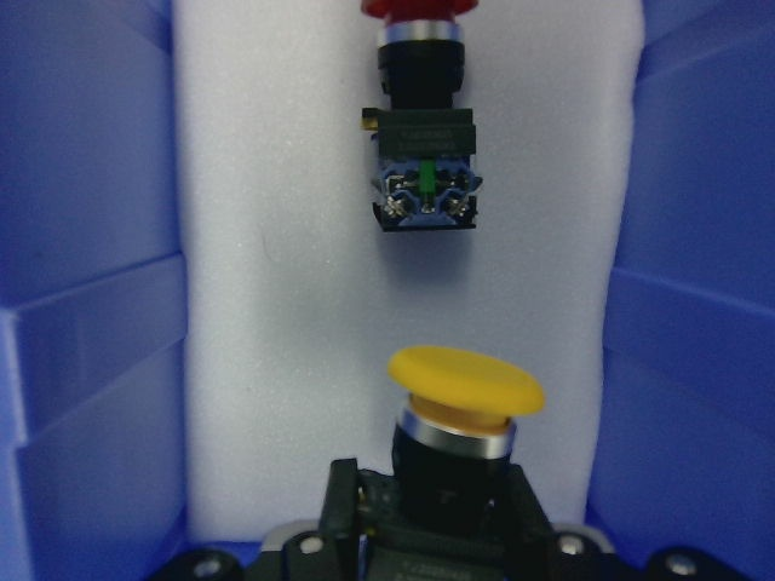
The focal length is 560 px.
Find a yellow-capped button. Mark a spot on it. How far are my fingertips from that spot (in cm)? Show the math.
Where the fingertips would meet: at (434, 494), depth: about 16.0 cm
Yellow-capped button: at (477, 384), depth: about 13.5 cm
Forward = object depth - fingertip depth = 13.5 - 16.0 = -2.5 cm
Right of the fingertips: about 0.8 cm
Down from the fingertips: about -3.5 cm
Straight-line distance = sqrt(forward^2 + right^2 + down^2) = sqrt((-2.5)^2 + 0.8^2 + (-3.5)^2) = 4.4 cm
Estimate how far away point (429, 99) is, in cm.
18.6
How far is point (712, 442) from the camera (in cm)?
16.7
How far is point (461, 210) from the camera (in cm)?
19.2
